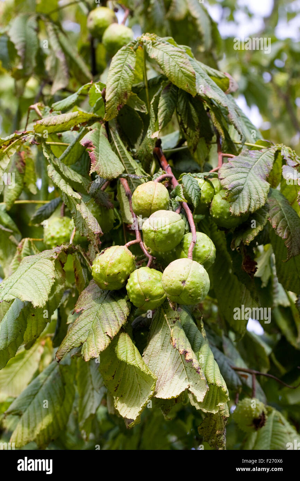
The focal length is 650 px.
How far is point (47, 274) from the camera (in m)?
0.652
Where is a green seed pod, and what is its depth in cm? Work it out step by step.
Location: (186, 282)
Edges: (165, 269), (206, 295)
Size in pixels = √((206 - 165)² + (295 - 269)²) = 49 px
True size ≈ 4.5 cm
Distance = focal length × true size / size in pixels = 650 × 4.5 / 49 = 59.7 cm
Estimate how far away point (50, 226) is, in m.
0.795
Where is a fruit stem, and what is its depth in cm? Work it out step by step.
Location: (174, 184)
Edges: (157, 140), (191, 259)
Size in pixels = √((191 - 157)² + (259 - 140)²) = 124 px
True size ≈ 13.6 cm
Distance = focal length × true size / size in pixels = 650 × 13.6 / 124 = 71.3 cm
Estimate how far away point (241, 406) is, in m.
0.886
